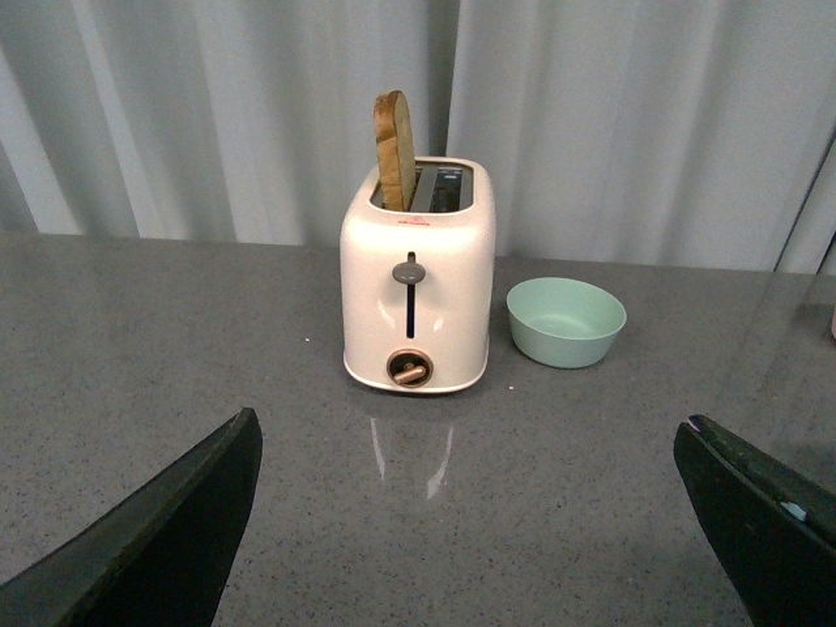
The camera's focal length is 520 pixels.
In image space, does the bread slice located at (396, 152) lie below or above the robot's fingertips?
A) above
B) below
A)
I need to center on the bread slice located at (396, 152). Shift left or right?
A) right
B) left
B)
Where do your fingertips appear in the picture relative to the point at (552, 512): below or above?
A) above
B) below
A)
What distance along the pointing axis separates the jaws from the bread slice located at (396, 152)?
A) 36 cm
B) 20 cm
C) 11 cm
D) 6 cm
A)
